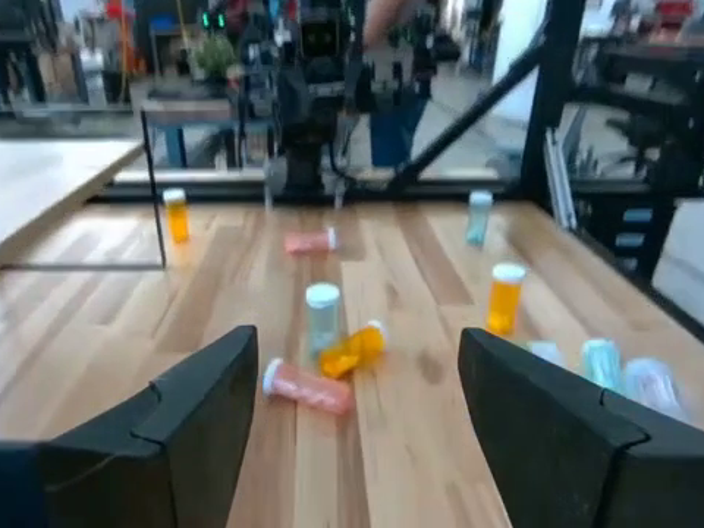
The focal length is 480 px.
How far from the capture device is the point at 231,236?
633 millimetres

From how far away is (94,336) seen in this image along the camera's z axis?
42.1cm

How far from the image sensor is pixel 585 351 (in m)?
0.40

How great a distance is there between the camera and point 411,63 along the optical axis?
54.6 centimetres

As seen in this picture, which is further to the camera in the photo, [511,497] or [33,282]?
[33,282]

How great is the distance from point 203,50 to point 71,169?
68.14 inches

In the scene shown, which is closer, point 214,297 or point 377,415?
point 377,415

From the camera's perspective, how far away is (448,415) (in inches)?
13.90

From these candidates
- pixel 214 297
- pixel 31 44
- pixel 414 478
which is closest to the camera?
pixel 414 478

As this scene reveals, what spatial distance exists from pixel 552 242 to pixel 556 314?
0.610 ft

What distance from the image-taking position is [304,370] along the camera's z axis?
392mm

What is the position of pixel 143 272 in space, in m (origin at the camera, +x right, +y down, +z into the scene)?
(-0.242, 0.009, 0.535)

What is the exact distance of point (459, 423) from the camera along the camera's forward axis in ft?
1.14

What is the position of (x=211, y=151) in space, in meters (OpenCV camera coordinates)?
(-0.728, -0.581, 2.428)

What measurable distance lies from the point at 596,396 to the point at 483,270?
1.644 feet

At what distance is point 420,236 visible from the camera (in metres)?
0.65

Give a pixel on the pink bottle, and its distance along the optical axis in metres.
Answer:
(310,385), 0.354 metres

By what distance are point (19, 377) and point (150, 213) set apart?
0.38 meters
